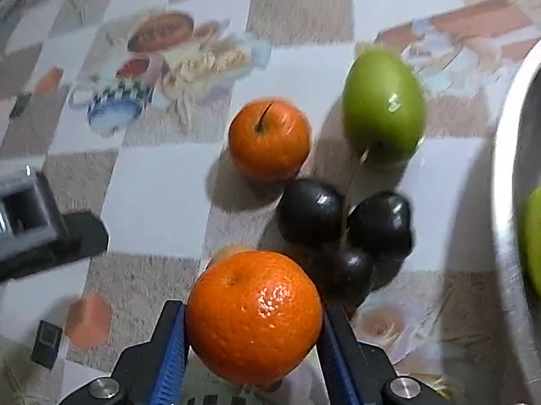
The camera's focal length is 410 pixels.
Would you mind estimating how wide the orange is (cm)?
3.6
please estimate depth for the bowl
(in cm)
12.6
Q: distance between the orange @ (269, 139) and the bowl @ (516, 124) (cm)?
10.0
